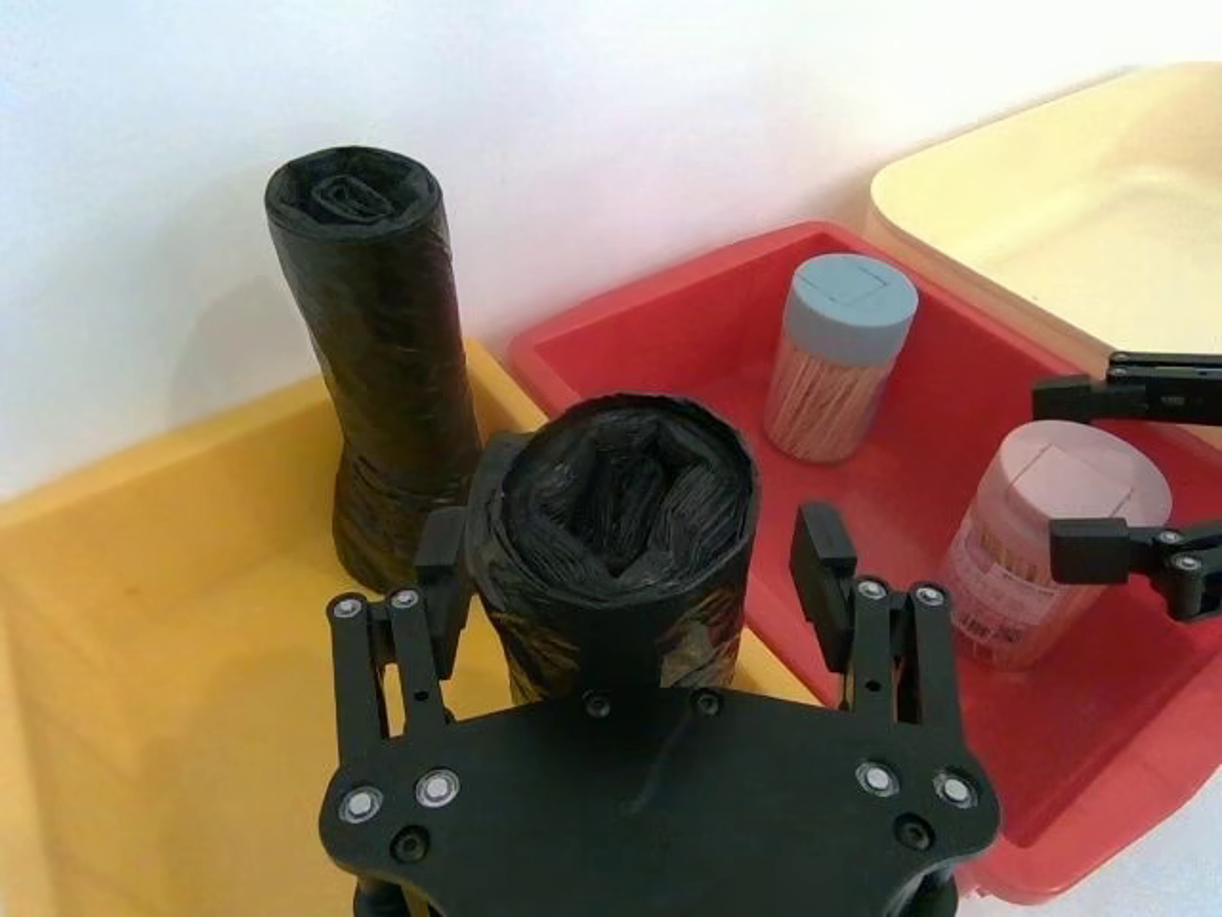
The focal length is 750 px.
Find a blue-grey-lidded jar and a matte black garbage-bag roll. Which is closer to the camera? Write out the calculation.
Blue-grey-lidded jar: pixel (850, 306), depth ≈ 29.6 cm
Matte black garbage-bag roll: pixel (354, 211), depth ≈ 18.7 cm
Compare the depths: 18.7 < 29.6
Answer: matte black garbage-bag roll
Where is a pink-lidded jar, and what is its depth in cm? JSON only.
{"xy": [1058, 469], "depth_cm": 23.5}
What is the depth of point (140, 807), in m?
0.227
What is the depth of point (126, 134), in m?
0.193
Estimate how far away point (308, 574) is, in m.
0.290
